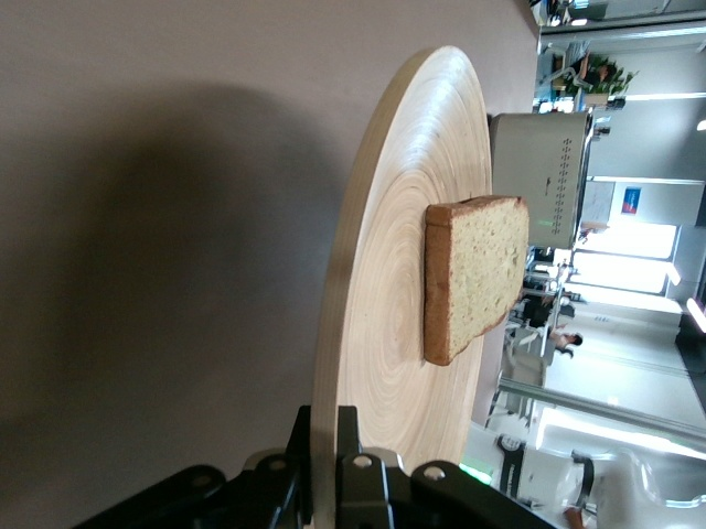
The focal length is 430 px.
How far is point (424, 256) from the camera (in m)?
0.286
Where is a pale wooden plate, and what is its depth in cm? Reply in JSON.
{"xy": [425, 148], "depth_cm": 24.8}
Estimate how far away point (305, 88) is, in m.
0.292
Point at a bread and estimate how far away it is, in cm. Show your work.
Position in the image: (477, 236)
Opposite edges: (475, 337), (476, 199)
Span in the image = √((476 - 475)² + (337 - 199)²) = 138 px
Real span ≈ 10.6 cm
Distance from the camera = focal length · real span / span in the image = 430 · 10.6 / 138 = 33.0 cm
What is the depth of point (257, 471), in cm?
11.6
